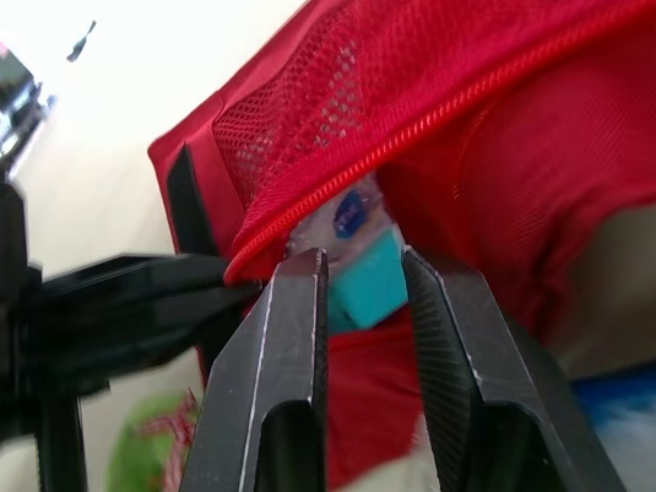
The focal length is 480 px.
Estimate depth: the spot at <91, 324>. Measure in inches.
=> 5.6
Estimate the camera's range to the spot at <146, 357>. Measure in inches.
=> 5.6
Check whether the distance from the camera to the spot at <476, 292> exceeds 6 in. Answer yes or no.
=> no
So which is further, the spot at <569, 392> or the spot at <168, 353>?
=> spot at <168, 353>
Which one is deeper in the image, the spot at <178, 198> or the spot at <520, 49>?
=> spot at <178, 198>
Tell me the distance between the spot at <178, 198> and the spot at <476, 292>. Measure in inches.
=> 6.4
